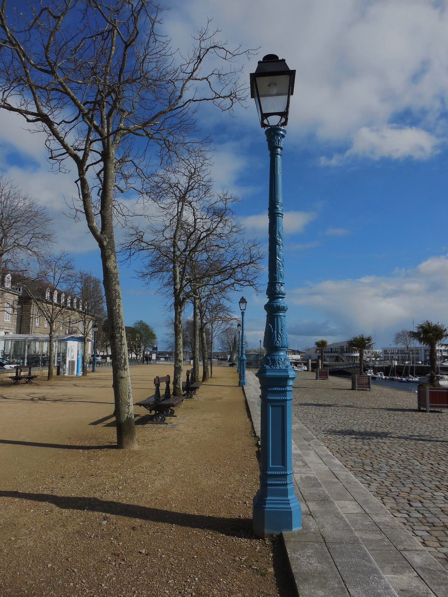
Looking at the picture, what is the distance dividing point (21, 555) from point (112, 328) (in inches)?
166

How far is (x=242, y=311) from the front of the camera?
78.0 ft

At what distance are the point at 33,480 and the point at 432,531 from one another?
5025 mm

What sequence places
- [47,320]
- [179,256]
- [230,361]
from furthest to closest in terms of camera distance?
[230,361]
[47,320]
[179,256]

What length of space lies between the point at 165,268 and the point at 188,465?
13.3 metres

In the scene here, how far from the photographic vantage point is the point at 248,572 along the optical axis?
11.1 feet

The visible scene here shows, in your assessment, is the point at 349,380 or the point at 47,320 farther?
the point at 349,380

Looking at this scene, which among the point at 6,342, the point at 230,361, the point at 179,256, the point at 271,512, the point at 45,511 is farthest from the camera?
the point at 230,361

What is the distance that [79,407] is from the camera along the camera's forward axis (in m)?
13.2

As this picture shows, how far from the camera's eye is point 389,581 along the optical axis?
3.08 metres

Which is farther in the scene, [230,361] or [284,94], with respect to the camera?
[230,361]

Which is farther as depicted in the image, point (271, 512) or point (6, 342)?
point (6, 342)

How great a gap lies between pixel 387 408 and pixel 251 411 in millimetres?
6743

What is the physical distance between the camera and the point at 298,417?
1325 cm

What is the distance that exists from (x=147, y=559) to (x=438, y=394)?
1434 centimetres

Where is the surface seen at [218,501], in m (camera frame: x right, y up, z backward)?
(-0.06, -2.44, -5.03)

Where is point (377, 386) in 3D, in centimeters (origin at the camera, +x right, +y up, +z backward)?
(1194, -683, -3250)

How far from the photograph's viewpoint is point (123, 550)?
12.3 feet

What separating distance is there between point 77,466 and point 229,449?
2774 mm

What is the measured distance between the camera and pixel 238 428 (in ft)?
33.4

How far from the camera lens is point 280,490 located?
396cm

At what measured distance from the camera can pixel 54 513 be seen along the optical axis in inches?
183

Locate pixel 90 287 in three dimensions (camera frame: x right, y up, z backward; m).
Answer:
(-10.90, 0.93, -34.06)
